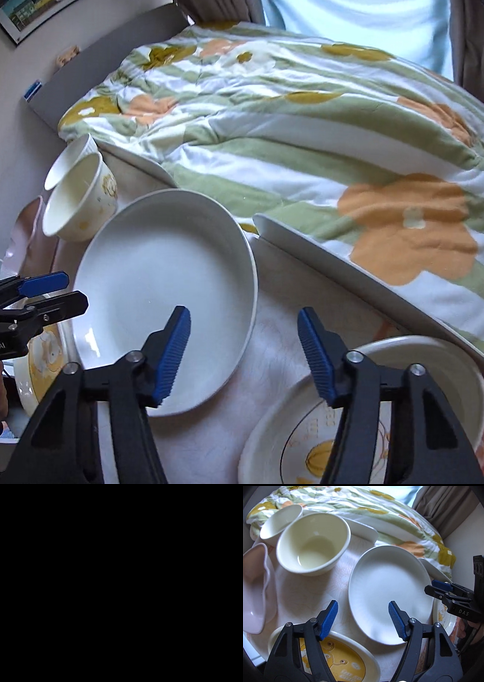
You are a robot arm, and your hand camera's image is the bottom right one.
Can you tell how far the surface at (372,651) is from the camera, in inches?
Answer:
5.1 inches
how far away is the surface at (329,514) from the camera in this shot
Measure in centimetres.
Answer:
12.2 centimetres
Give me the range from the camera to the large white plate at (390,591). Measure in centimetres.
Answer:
17.0 centimetres
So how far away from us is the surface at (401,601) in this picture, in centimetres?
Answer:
17.0 centimetres
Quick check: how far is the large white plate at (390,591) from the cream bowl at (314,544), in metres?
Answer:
0.171 metres
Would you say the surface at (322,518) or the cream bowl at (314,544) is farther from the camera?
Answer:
the cream bowl at (314,544)
